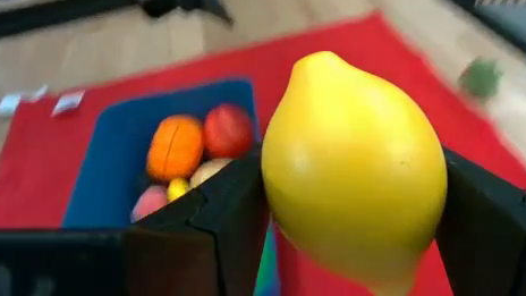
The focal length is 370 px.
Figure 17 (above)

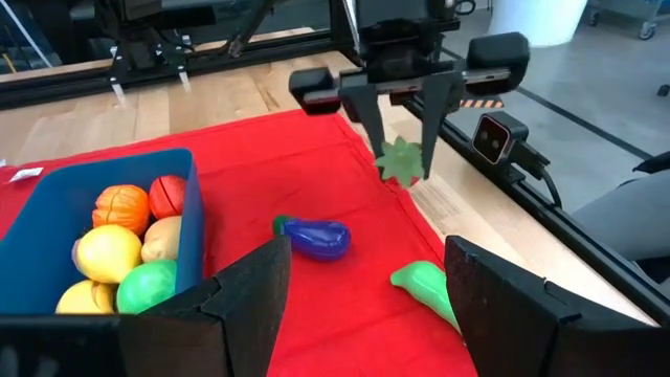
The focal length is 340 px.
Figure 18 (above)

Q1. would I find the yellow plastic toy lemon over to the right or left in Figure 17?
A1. right

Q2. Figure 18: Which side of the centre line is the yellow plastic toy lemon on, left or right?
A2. left

